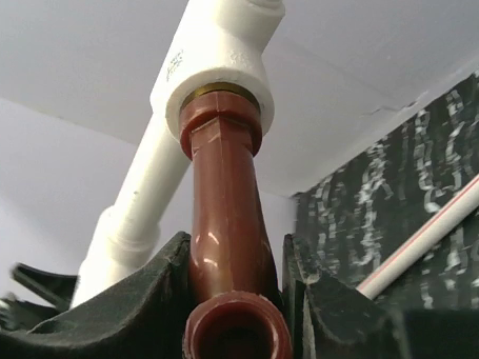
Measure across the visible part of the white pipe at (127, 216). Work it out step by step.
Actual span ≈ 2.9 cm
Edges: (109, 207), (159, 232)
Span in the image = √((159 - 109)² + (232 - 207)²) = 56 px
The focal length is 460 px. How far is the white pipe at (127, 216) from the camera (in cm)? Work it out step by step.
Depth = focal length × actual span / span in the image = 460 × 2.9 / 56 = 23.8 cm
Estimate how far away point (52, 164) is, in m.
0.844
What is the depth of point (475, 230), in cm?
51.8
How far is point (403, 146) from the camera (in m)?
0.699
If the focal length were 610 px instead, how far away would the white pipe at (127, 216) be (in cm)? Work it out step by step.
Depth = focal length × actual span / span in the image = 610 × 2.9 / 56 = 31.6 cm
